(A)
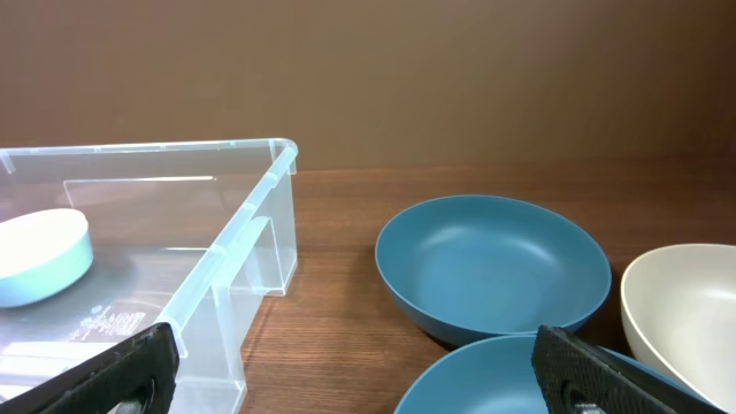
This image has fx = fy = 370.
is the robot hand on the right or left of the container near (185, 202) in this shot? Right
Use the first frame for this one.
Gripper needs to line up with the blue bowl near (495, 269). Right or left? Right
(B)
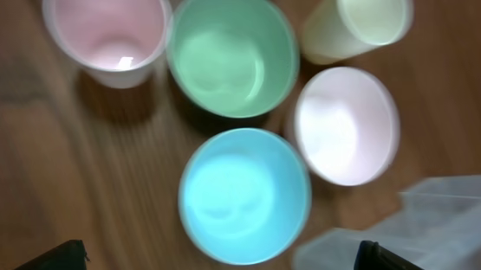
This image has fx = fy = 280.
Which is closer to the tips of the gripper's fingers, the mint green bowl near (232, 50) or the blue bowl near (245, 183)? The blue bowl
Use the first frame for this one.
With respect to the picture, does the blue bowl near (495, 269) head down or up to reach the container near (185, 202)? Up
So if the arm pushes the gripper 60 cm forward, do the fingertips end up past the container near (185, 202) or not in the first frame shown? Yes
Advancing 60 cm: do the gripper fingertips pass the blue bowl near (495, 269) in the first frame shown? Yes
